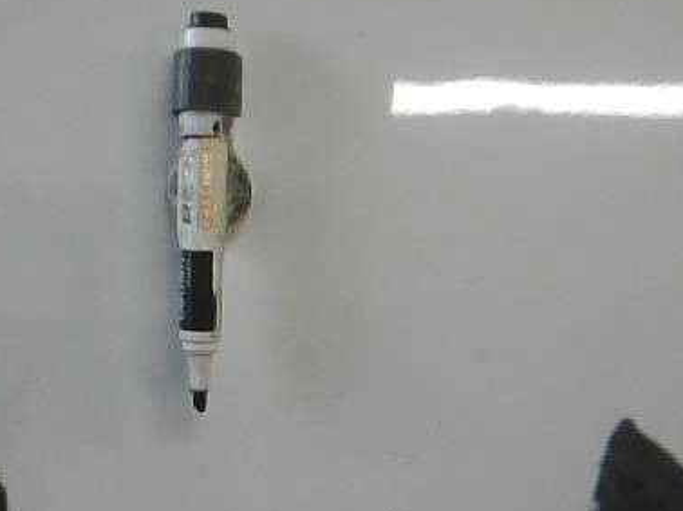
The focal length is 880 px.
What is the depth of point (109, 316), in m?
0.337
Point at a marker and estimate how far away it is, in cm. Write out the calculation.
Position in the image: (203, 222)
Edge pixels: (211, 11), (211, 378)
Size in the image = 378 − 11 = 367 px
Physical size ≈ 12.7 cm
Depth = focal length × physical size ÷ size in the image = 880 × 12.7 ÷ 367 = 30.5 cm
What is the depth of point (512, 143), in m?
0.319
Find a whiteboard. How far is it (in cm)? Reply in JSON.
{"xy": [476, 333], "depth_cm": 33.2}
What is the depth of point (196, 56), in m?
0.297
